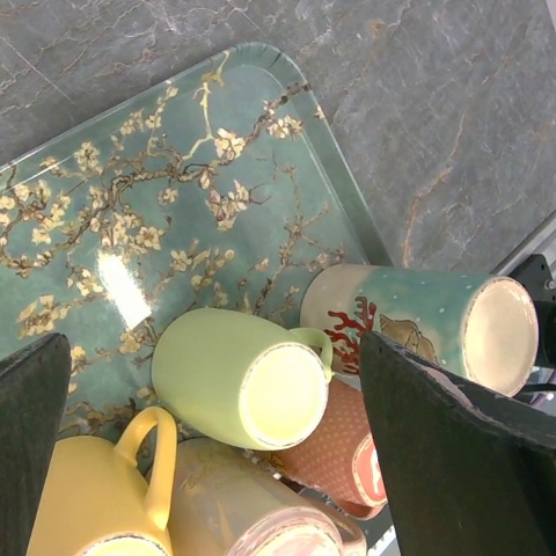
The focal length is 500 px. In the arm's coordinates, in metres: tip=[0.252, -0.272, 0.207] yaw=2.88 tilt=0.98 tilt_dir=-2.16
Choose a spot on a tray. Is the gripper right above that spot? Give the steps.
Tray: at (9, 268)
Going straight down, the gripper lands at: (85, 316)
Error right in the image: about -0.044 m
Error up in the image: about 0.031 m
Image right, in the arm's axes = (cos(yaw), sin(yaw)) = (cos(2.88), sin(2.88)) = (-0.966, 0.259)
Image up, in the arm's axes = (-sin(yaw), cos(yaw)) = (-0.259, -0.966)
Move = error right * image right + error up * image up = -0.044 * (-0.966, 0.259) + 0.031 * (-0.259, -0.966) = (0.034, -0.041) m
New position = tip + move = (0.252, -0.272) + (0.034, -0.041) = (0.286, -0.313) m
Length of the move = sqrt(0.034^2 + (-0.041)^2) = 0.053 m
Lined up (within 0.02 m)? 0.053 >= 0.02, so no
